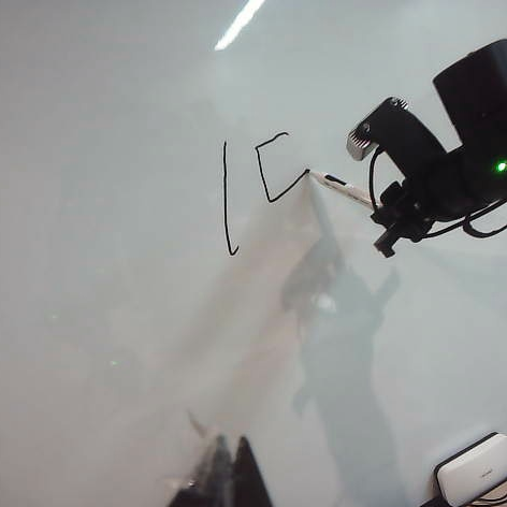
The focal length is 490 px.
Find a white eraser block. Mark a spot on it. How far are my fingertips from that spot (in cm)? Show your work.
Where the fingertips would meet: at (229, 454), depth ≈ 9.5 cm
White eraser block: at (476, 469), depth ≈ 69.6 cm
Ahead = object depth − fingertip depth = 69.6 − 9.5 = 60.1 cm
Right of the fingertips ≈ 29.3 cm
Down from the fingertips ≈ 26.2 cm
Distance = √(ahead² + right² + down²) = √(60.1² + 29.3² + 26.2²) = 71.8 cm
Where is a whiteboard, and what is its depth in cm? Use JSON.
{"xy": [97, 317], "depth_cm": 53.2}
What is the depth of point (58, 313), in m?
0.518
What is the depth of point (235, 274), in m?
0.580
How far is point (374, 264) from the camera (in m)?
0.642
